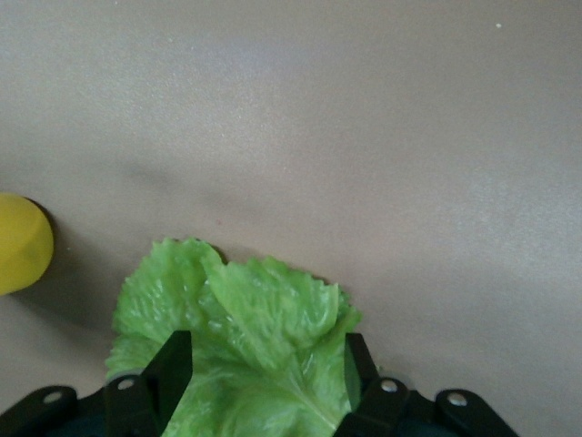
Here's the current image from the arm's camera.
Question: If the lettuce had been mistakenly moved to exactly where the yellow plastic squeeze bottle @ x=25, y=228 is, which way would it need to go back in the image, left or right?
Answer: right

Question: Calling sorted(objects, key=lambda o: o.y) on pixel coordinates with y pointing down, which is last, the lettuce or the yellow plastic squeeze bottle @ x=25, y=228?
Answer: the lettuce

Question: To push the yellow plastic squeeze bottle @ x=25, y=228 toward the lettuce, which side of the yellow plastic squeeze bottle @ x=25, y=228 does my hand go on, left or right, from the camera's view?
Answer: left

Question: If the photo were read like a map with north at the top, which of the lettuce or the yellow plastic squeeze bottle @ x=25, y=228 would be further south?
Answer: the lettuce

